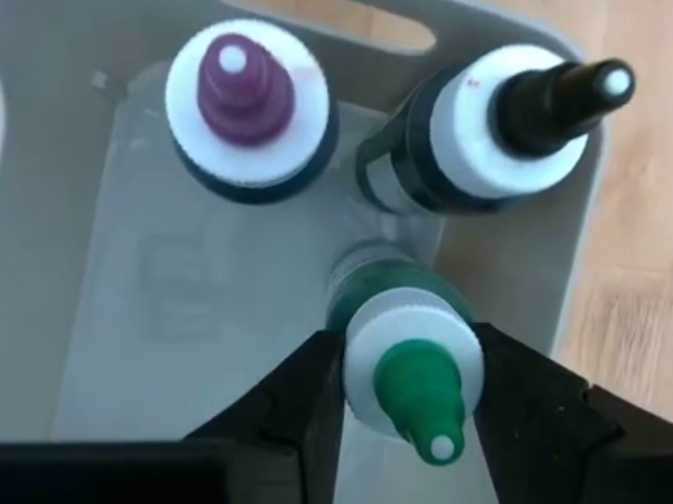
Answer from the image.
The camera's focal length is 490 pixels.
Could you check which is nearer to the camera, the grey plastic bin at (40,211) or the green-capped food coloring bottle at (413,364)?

That's the green-capped food coloring bottle.

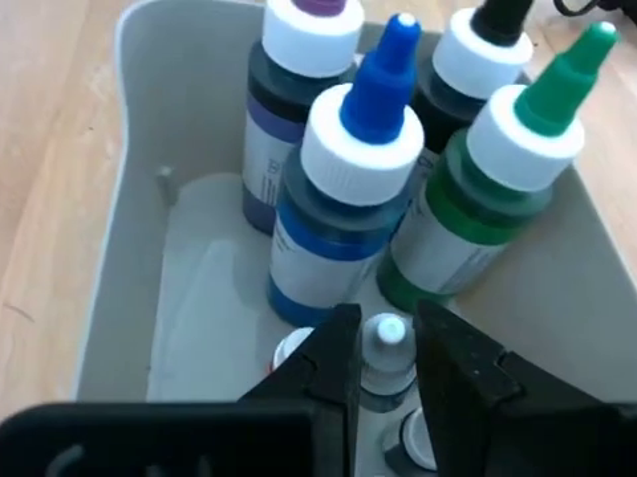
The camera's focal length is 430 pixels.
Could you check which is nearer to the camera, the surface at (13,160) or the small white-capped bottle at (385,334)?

That's the small white-capped bottle at (385,334).

